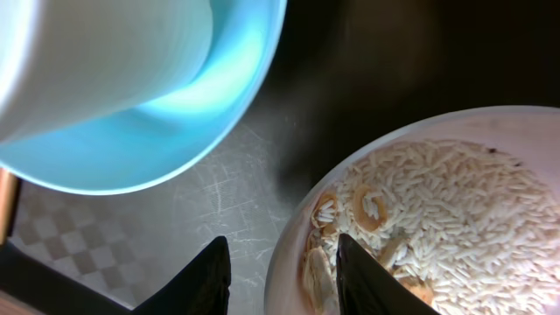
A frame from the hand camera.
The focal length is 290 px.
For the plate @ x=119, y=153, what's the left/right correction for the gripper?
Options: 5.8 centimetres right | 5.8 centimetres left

5.8 centimetres left

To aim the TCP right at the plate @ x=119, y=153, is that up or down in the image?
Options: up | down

up

